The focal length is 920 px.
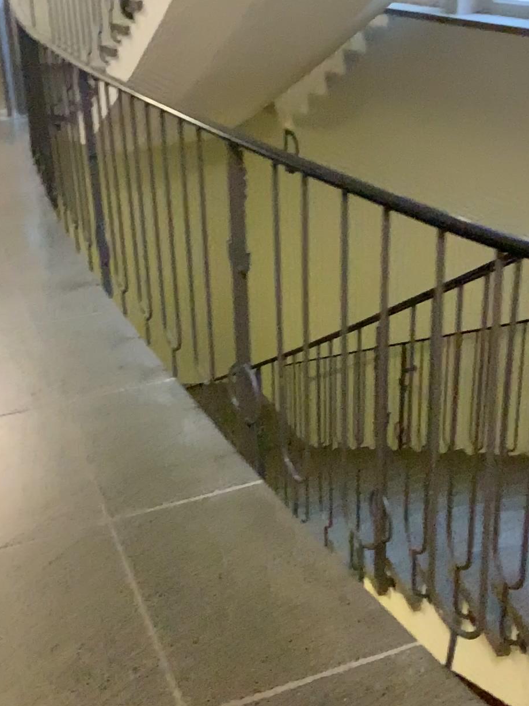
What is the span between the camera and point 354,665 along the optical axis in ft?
6.14

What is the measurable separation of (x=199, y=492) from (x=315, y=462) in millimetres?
1235

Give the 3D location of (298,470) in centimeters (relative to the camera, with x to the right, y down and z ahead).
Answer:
(13, 47, 368)

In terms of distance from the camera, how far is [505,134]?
4922 mm

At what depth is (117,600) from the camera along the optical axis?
2.08 metres

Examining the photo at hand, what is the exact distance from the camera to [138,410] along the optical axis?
2.85 metres

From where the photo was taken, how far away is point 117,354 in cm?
322

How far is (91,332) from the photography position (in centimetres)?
340

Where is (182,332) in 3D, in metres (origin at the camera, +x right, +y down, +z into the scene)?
(-0.25, -0.06, 2.82)

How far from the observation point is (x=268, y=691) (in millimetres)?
1821

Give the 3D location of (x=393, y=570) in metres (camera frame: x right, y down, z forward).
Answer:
(0.42, 0.71, 3.07)

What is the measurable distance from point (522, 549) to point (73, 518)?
112 cm

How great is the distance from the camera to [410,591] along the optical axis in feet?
9.35

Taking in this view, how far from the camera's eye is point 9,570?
2184 mm
